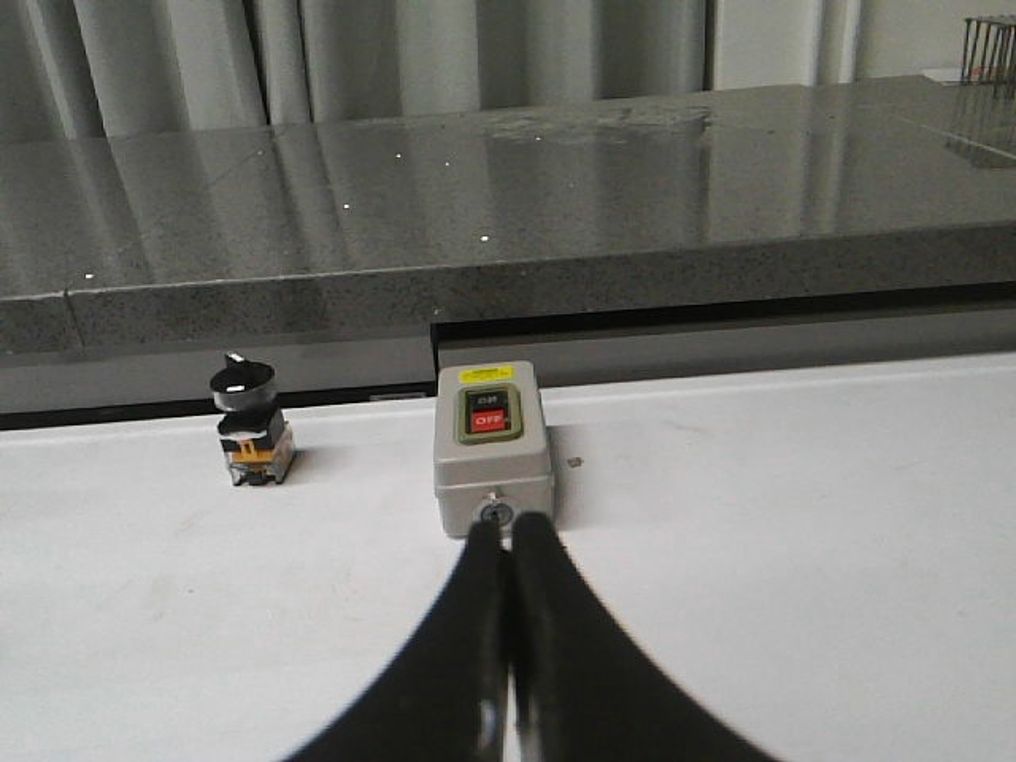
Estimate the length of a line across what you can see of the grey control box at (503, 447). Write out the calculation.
True size ≈ 5.6 cm
Edge pixels: (433, 454), (549, 443)
Size in pixels = √((549 - 433)² + (454 - 443)²) = 117 px
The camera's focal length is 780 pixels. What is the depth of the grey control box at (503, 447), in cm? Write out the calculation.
Depth = focal length × true size / size in pixels = 780 × 5.6 / 117 = 37.3 cm
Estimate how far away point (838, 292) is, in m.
0.496
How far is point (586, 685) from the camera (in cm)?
7.1
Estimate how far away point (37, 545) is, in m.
0.421
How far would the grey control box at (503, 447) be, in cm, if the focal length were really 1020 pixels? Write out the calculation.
Depth = focal length × true size / size in pixels = 1020 × 5.6 / 117 = 48.8 cm
